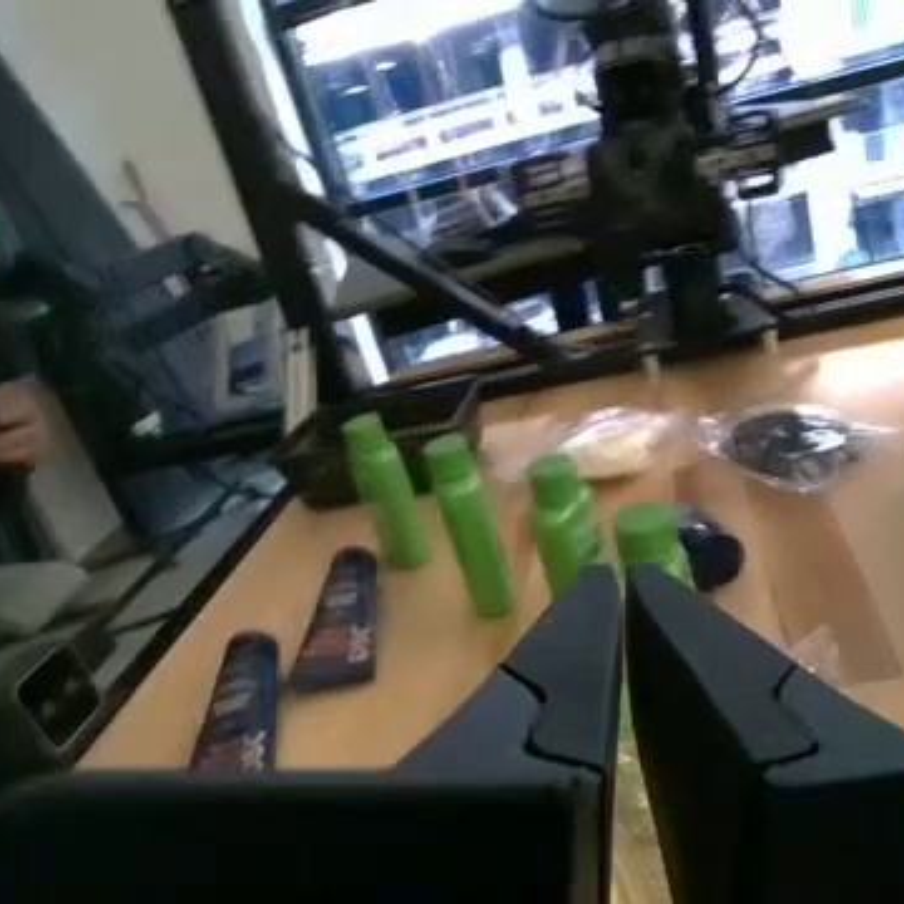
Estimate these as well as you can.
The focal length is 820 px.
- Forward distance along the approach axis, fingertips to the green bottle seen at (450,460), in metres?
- 0.29 m
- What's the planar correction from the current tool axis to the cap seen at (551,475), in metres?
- 0.01 m to the left / 0.08 m down
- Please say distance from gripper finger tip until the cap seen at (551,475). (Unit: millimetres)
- 249 mm
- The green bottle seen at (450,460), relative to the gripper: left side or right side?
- Left
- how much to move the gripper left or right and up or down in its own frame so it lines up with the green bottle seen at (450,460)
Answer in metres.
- 0.06 m to the left / 0.09 m down
